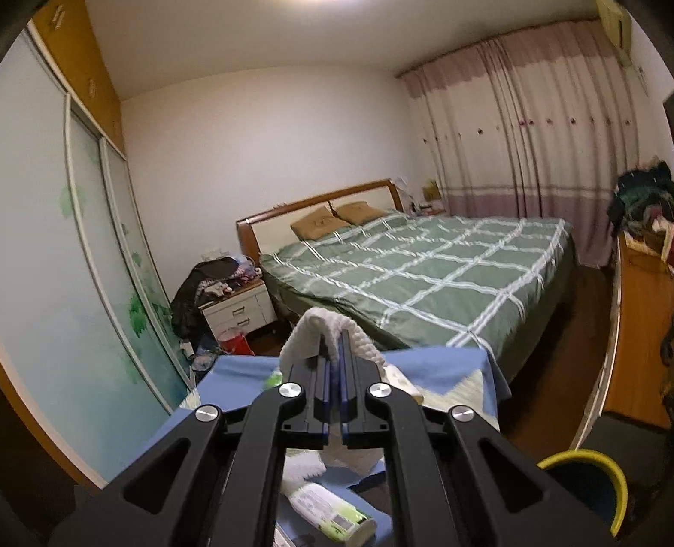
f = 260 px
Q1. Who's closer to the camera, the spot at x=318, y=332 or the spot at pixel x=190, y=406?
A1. the spot at x=318, y=332

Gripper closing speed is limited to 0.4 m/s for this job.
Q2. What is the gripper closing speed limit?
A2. 0.4 m/s

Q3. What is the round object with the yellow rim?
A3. Bucket

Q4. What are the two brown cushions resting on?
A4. The bed

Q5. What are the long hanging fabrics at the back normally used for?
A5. Covering a window

